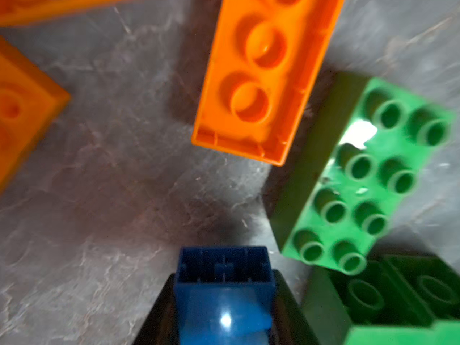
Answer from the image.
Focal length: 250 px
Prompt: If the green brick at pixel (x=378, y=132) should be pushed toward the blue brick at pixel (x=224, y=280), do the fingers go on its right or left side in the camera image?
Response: right

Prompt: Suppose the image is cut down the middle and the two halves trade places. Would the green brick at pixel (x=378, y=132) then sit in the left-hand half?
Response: yes

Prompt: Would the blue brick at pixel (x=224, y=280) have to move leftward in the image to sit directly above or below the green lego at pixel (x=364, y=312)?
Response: no

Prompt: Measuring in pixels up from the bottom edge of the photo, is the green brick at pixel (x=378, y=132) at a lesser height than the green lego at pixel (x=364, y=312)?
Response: no

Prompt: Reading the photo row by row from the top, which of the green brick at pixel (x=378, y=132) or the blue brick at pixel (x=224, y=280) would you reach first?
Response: the green brick

